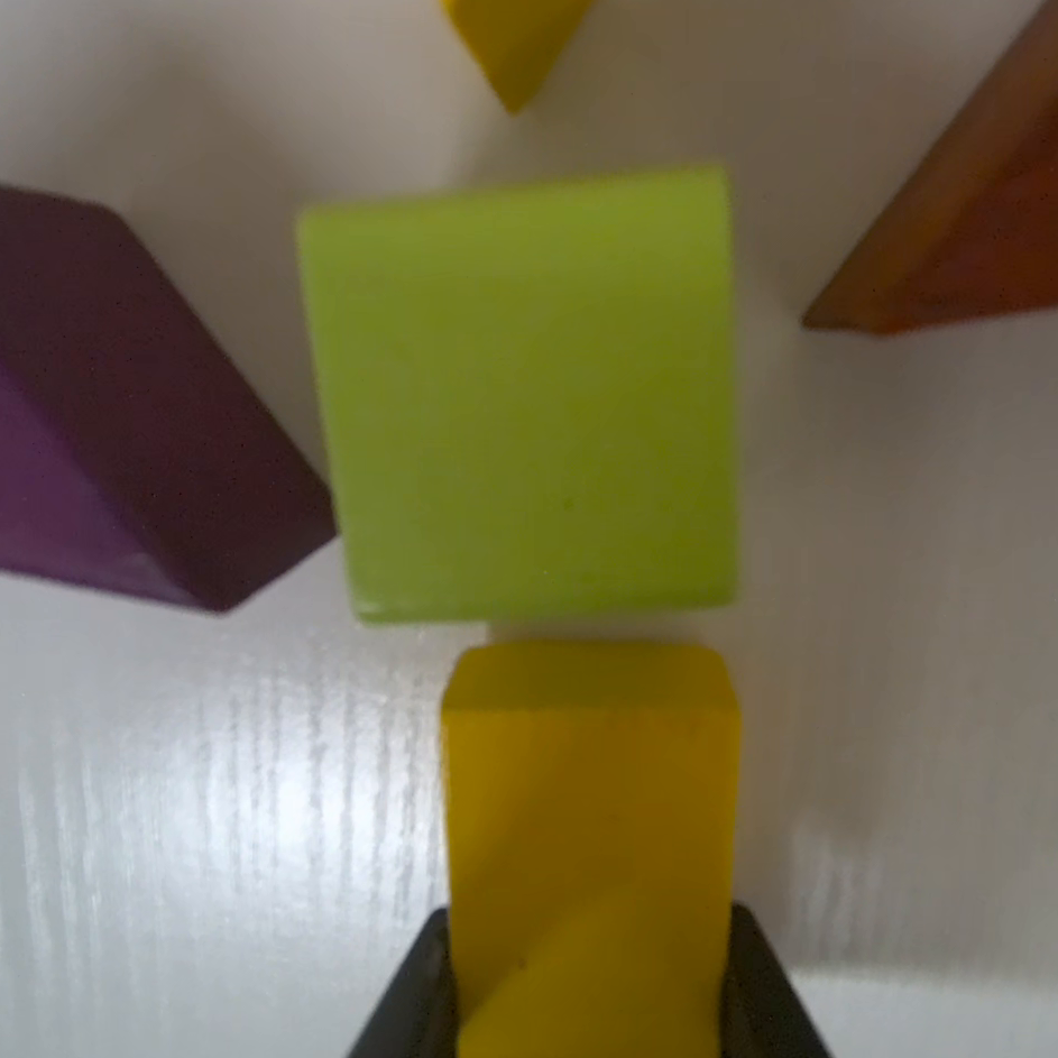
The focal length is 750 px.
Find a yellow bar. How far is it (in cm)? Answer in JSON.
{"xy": [545, 934], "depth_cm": 7.6}
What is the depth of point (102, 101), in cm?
8.0
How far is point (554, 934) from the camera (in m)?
0.076
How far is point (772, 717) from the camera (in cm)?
9.4
